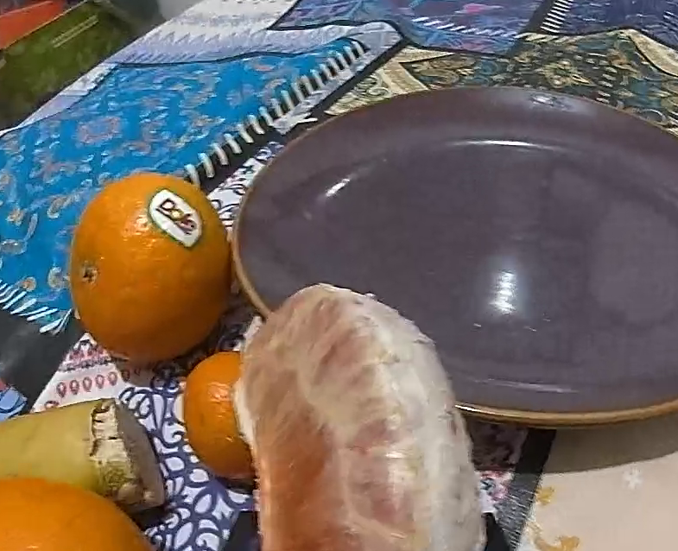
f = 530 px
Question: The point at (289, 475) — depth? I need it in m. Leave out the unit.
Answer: 0.098

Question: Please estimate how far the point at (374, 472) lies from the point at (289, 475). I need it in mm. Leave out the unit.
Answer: 21

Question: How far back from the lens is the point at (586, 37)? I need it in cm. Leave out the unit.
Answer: 32.5

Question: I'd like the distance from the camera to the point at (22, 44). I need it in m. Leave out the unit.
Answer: 1.126

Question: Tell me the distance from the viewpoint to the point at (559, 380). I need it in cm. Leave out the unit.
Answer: 12.1

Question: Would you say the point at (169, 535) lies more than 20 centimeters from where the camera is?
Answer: no

